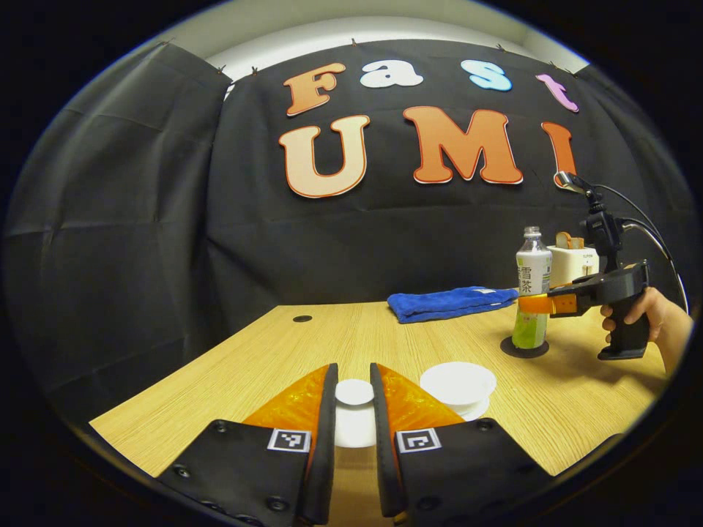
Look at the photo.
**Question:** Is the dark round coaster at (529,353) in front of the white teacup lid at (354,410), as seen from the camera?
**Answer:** No

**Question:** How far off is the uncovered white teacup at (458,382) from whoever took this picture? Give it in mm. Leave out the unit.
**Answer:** 211

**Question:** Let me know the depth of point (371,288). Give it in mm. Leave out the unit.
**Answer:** 764

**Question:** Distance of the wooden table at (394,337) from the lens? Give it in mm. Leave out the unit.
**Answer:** 502

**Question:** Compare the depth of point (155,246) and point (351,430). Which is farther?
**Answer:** point (155,246)

